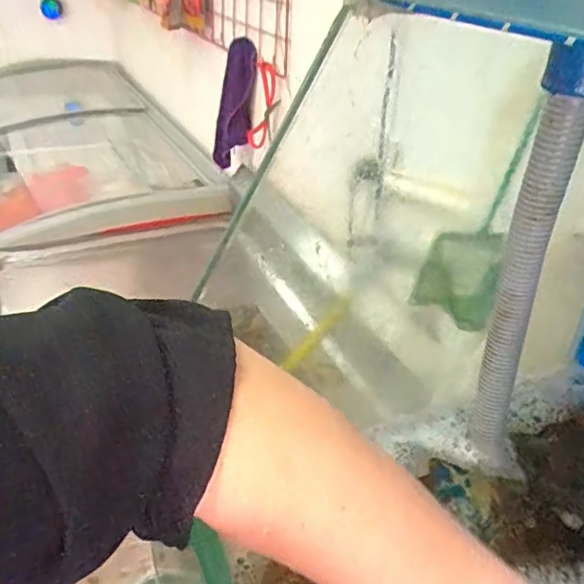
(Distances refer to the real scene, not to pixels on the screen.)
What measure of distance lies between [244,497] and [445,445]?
0.851ft

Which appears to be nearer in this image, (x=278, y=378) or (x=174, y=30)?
(x=278, y=378)

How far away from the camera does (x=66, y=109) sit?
7.109 feet

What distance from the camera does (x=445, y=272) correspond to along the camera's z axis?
0.501 metres

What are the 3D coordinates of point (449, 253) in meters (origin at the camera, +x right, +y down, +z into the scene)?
(0.133, -0.033, 0.494)

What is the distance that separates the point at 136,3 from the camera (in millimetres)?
1723

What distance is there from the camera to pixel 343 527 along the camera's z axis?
9.68 inches

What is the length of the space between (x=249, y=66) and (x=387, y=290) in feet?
2.016

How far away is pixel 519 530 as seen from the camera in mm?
400

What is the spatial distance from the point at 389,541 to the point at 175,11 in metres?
1.586

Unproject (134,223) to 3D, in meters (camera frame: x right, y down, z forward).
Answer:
(-0.382, -0.166, 1.419)

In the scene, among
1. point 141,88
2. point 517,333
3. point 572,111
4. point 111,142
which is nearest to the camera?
point 572,111

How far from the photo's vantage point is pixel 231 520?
0.820ft

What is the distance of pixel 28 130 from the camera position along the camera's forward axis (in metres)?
2.119

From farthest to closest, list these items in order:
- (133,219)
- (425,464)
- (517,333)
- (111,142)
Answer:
(111,142) → (133,219) → (425,464) → (517,333)

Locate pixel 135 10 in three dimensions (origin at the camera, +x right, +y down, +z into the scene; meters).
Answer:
(-0.465, -0.836, 1.735)

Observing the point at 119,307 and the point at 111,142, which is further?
the point at 111,142

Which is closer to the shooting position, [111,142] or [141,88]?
[111,142]

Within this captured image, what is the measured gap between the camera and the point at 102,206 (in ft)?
4.660

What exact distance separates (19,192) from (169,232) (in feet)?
2.342

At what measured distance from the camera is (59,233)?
4.338 feet

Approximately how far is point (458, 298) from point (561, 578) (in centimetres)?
22.9

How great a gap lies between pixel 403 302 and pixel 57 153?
5.915 feet
